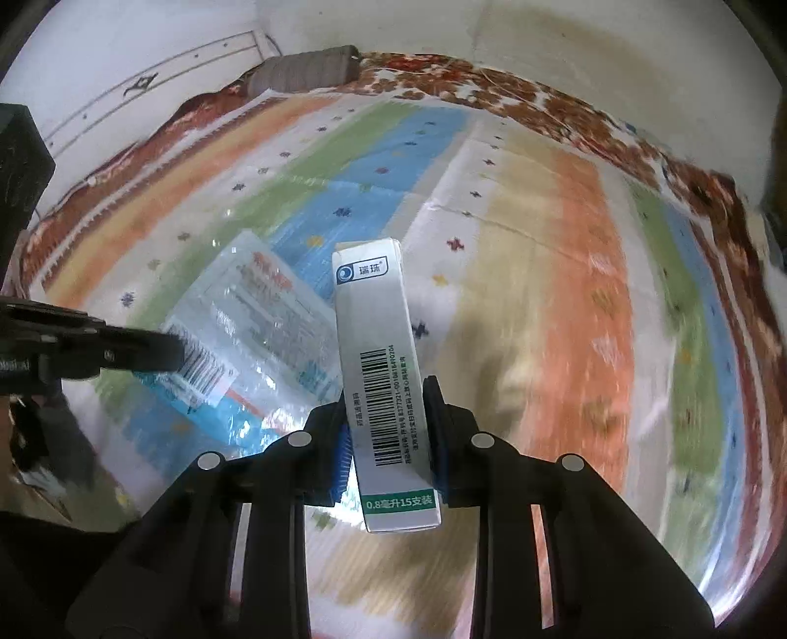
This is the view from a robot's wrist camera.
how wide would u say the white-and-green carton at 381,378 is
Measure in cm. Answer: 2.5 cm
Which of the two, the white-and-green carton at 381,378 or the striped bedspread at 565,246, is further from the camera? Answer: The striped bedspread
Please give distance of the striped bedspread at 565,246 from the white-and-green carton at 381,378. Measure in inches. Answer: 13.7 in
